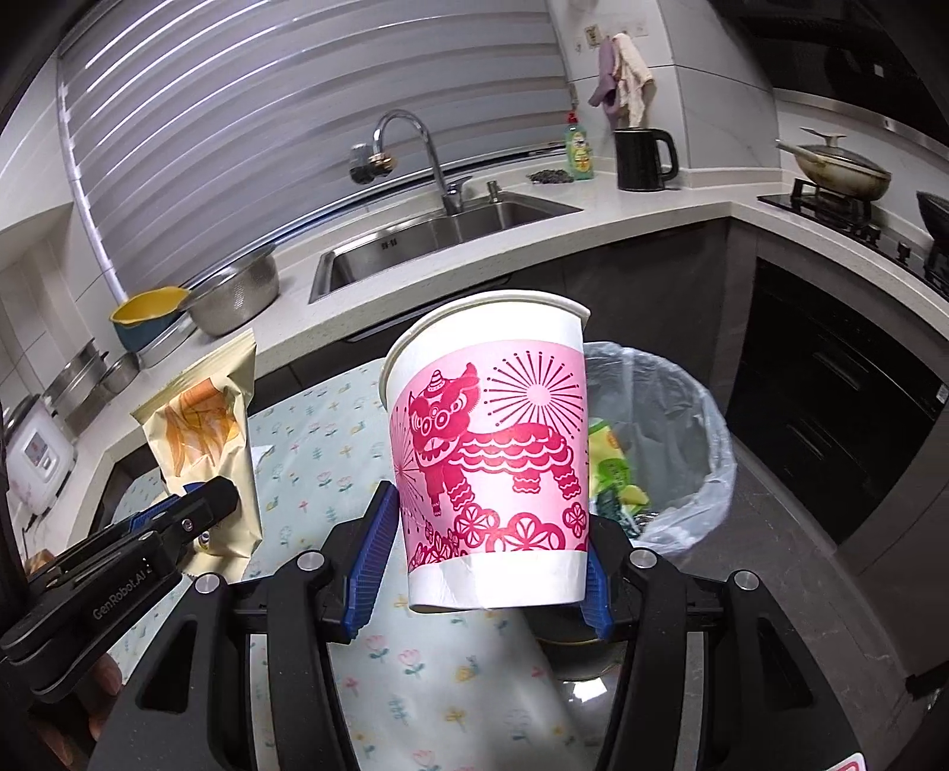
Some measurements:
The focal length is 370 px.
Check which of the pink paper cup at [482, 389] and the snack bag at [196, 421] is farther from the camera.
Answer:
I'd go with the snack bag.
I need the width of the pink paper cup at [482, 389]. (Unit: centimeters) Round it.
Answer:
roughly 5cm
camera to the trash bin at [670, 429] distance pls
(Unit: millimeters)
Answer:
393mm.
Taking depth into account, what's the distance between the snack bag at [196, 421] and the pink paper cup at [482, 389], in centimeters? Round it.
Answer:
About 17cm, straight-line.
